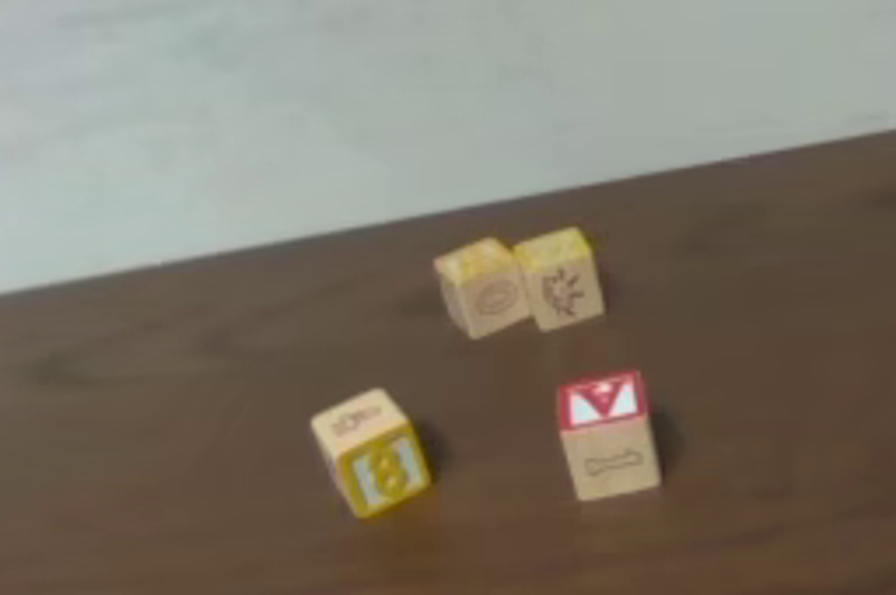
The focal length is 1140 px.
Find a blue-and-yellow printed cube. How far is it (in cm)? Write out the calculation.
Position in the image: (365, 432)
Edges: (348, 400), (398, 500)
Apparent size = sqrt((398 - 348)^2 + (500 - 400)^2) = 112 px
Physical size ≈ 4.0 cm
Distance from the camera = focal length * physical size / apparent size = 1140 * 4.0 / 112 = 40.7 cm
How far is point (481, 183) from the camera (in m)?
0.611
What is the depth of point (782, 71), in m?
0.575
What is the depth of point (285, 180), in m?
0.614
